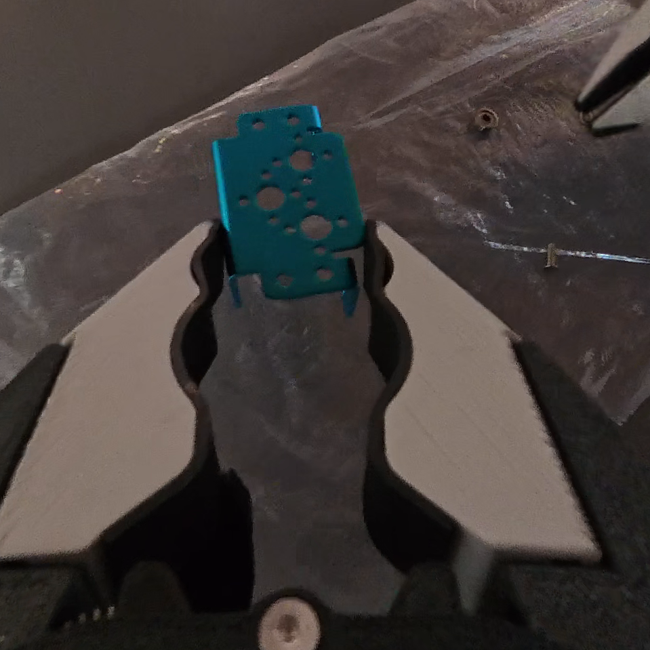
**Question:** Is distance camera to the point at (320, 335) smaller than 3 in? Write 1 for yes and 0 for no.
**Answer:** 0

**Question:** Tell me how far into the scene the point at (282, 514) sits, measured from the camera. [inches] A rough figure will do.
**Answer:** Approximately 6 in

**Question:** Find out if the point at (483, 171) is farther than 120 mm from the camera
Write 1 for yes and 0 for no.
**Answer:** 1

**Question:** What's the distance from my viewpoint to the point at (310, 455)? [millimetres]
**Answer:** Approximately 168 mm

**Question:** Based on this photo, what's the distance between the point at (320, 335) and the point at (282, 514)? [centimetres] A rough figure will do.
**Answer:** Approximately 5 cm

